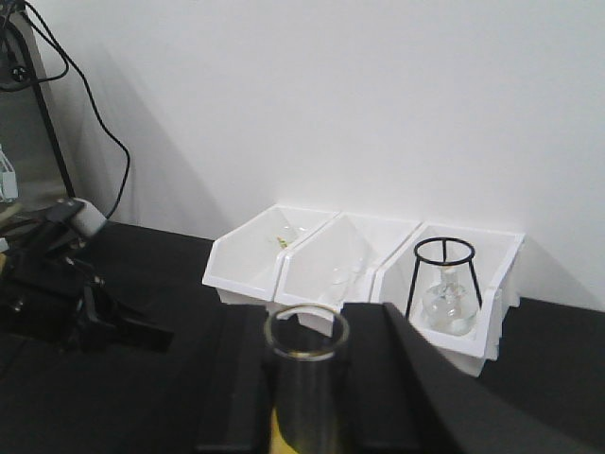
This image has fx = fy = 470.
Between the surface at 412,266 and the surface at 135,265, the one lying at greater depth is the surface at 135,265.
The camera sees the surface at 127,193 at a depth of 1.221 meters.
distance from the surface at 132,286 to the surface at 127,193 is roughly 0.361 meters
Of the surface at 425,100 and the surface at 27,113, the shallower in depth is the surface at 425,100.
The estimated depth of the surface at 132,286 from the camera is 0.942 meters.
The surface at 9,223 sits 1.054 meters from the camera.
